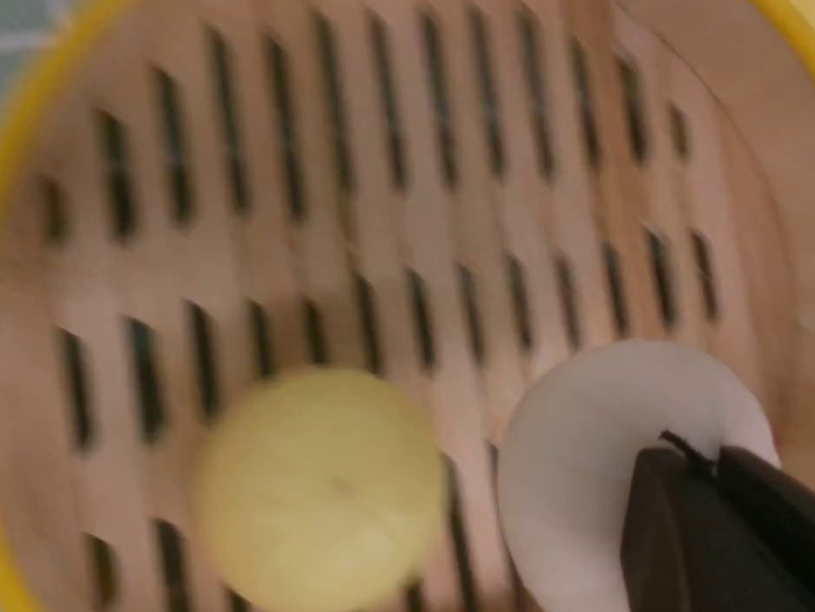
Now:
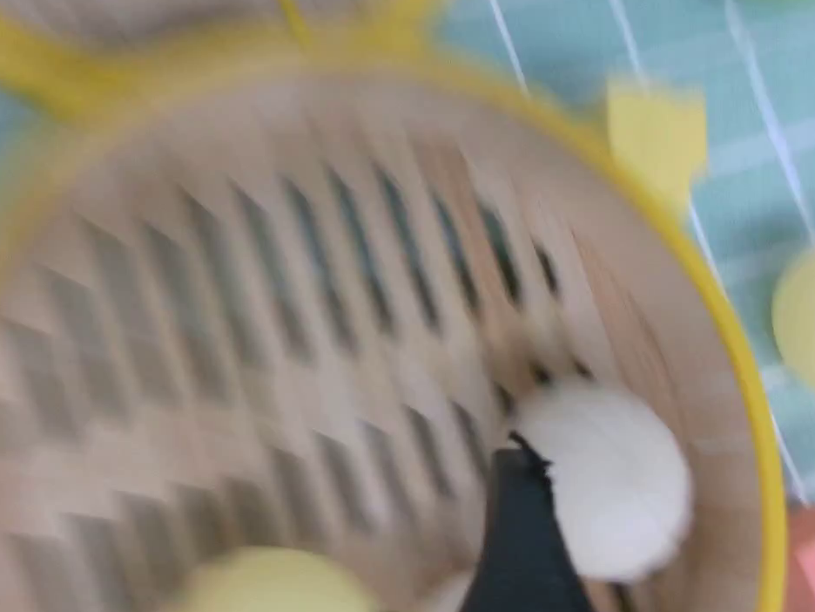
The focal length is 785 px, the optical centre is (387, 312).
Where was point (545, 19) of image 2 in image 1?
out of view
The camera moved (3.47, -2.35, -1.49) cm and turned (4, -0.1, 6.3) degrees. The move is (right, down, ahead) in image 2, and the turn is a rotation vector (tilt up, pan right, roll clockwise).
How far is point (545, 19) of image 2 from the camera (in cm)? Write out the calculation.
In image 1: out of view, so can't triangulate
Depth by eye ~ 29.4 cm
